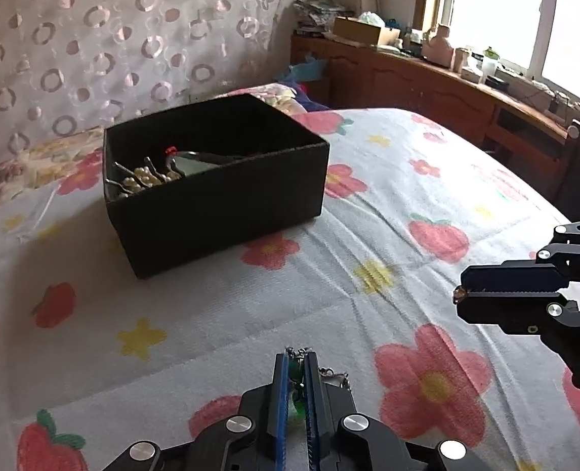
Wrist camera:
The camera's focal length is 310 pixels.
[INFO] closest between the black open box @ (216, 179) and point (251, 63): the black open box @ (216, 179)
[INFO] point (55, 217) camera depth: 21.5 centimeters
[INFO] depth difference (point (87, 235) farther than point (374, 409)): 8.0 centimeters
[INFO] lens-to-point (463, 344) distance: 14.2 centimeters
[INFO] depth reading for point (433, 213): 23.1 centimeters
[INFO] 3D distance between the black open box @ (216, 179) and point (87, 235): 12.4 centimeters
